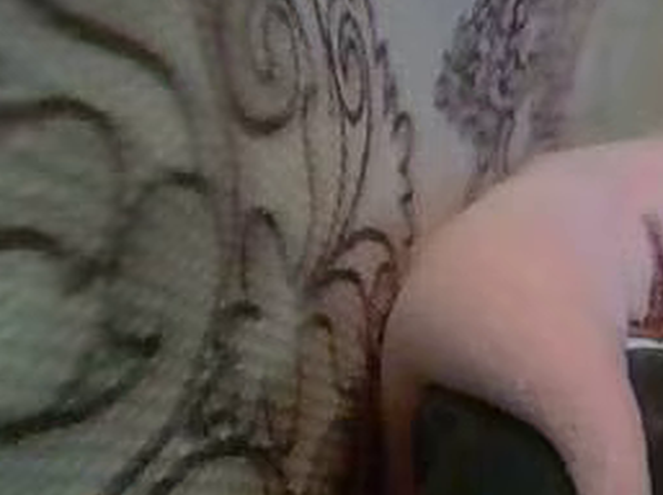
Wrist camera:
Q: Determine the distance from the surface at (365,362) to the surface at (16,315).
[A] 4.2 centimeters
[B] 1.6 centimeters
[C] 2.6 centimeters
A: A
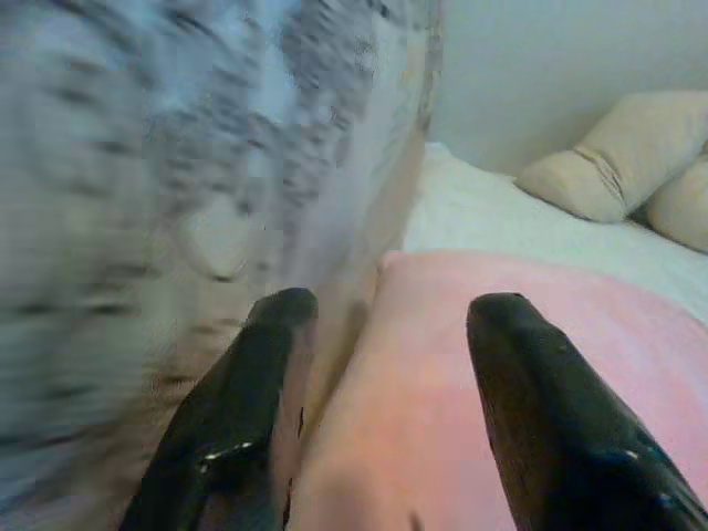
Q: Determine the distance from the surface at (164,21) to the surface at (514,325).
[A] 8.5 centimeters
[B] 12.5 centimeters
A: A
